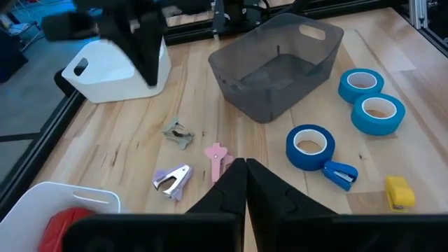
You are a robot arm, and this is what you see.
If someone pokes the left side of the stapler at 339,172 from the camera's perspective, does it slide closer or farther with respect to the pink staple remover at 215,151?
Farther

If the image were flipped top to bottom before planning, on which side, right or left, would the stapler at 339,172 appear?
Right

